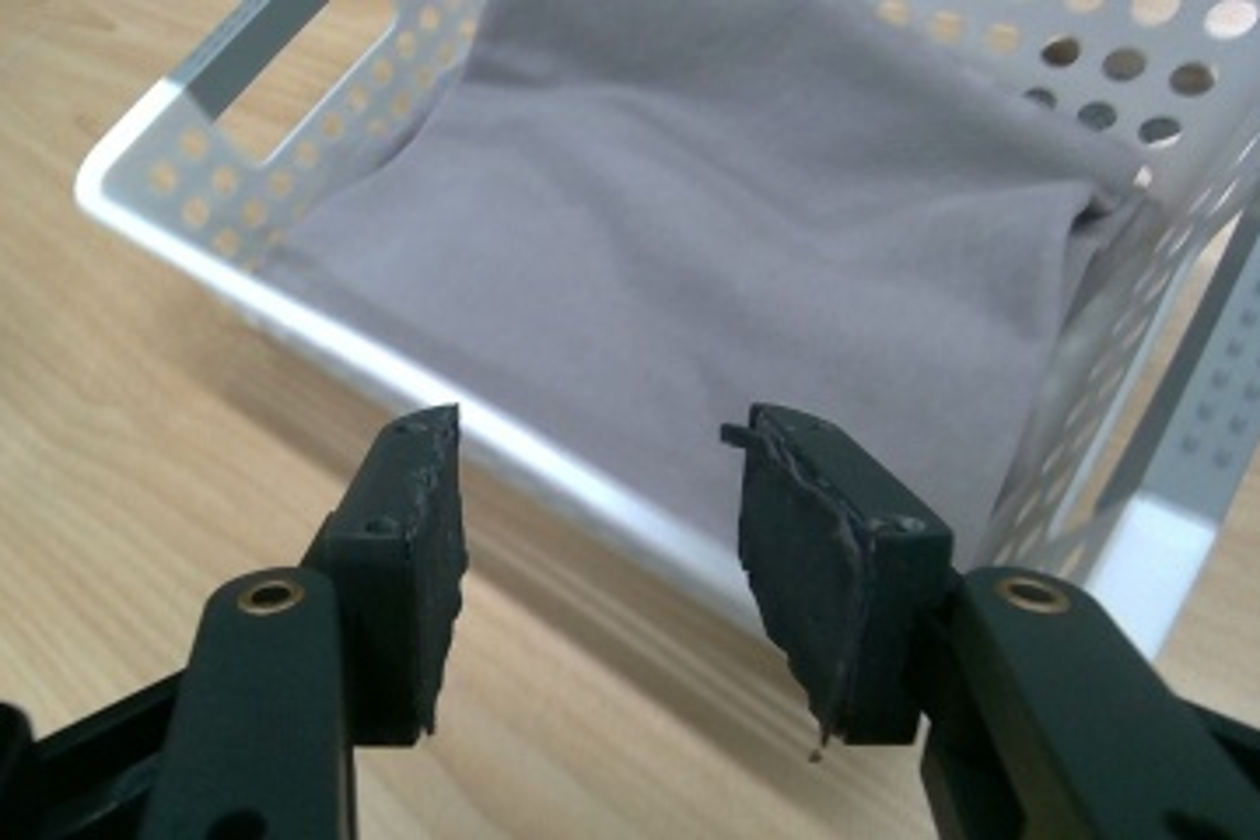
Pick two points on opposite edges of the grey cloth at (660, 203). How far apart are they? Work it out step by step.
True size ≈ 20.0 cm
Edge pixels: (450, 91), (1030, 401)
Size in the image = √((1030 - 450)² + (401 - 91)²) = 658 px
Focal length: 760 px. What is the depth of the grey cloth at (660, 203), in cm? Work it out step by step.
Distance = focal length × true size / size in the image = 760 × 20.0 / 658 = 23.1 cm
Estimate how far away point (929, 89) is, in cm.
20.7
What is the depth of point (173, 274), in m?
0.299
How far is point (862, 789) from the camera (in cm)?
16.9
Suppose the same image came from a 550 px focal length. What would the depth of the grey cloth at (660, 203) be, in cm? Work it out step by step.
Distance = focal length × true size / size in the image = 550 × 20.0 / 658 = 16.7 cm
